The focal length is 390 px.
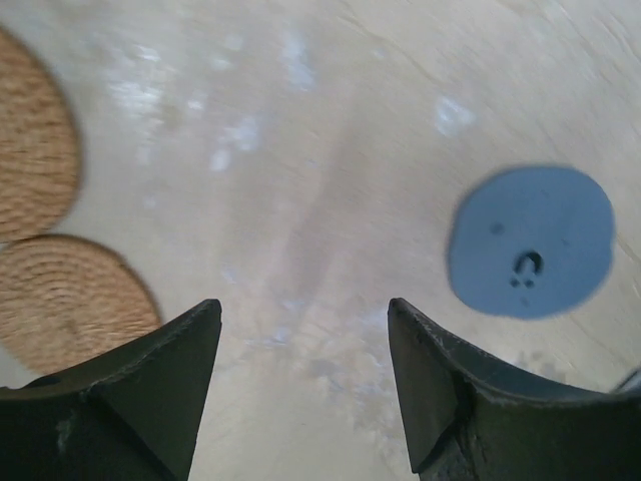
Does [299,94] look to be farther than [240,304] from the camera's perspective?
No

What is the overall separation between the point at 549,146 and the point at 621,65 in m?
0.041

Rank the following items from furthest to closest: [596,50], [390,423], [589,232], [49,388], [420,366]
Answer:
[390,423]
[589,232]
[596,50]
[420,366]
[49,388]

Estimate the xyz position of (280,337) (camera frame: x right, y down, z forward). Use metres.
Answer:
(-0.026, 0.053, 0.223)

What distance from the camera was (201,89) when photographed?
170 millimetres

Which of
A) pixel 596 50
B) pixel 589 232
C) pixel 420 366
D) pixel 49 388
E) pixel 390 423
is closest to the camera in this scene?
pixel 49 388

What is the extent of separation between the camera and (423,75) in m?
0.166

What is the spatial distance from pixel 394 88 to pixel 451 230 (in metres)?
0.074

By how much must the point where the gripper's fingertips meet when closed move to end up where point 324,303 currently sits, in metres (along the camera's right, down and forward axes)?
(0.007, 0.007, 0.065)

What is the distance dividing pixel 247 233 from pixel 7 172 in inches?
4.54

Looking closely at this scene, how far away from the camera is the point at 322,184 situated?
0.612ft

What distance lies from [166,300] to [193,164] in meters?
0.079

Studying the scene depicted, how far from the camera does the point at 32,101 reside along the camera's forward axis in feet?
0.556

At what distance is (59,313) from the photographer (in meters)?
0.213

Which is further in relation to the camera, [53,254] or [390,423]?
[390,423]

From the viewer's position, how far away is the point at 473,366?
8.4cm

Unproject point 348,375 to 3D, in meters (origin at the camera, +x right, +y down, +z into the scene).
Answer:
(0.014, 0.079, 0.233)

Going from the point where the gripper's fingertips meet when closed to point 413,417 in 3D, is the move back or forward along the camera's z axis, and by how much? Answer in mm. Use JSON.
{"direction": "back", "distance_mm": 35}

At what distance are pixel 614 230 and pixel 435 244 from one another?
8.9cm

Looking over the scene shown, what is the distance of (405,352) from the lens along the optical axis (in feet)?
0.403

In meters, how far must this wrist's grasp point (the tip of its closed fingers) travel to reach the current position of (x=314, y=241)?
0.057

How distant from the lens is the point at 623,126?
17.3 centimetres

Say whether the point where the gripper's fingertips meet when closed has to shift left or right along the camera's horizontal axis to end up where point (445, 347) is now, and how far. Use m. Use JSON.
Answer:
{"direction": "right", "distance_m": 0.038}

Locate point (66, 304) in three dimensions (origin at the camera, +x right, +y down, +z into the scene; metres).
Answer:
(-0.141, 0.033, 0.210)

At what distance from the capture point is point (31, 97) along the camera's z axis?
0.169 meters

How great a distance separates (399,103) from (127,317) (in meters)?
0.180

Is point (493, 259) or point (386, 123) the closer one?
point (386, 123)
